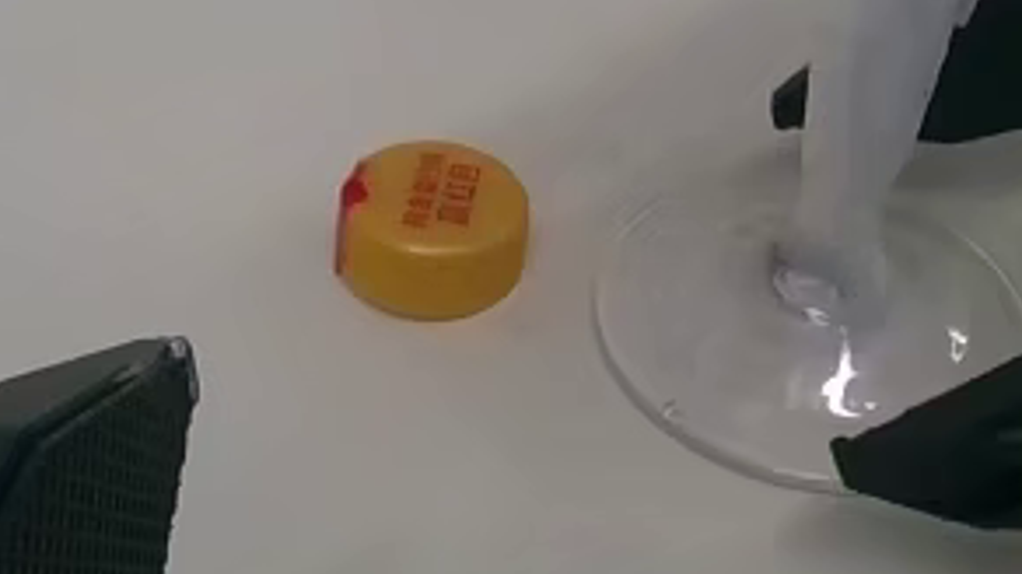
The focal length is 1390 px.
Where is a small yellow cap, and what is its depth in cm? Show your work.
Pixel: (435, 232)
Edge pixels: (337, 231), (530, 231)
Apparent span = 530 - 337 = 193 px
Physical span ≈ 2.9 cm
Depth = focal length · physical span / apparent span = 1390 · 2.9 / 193 = 20.9 cm
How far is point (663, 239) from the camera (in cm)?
23.0
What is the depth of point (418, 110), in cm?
25.1
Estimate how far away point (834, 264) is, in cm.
21.1
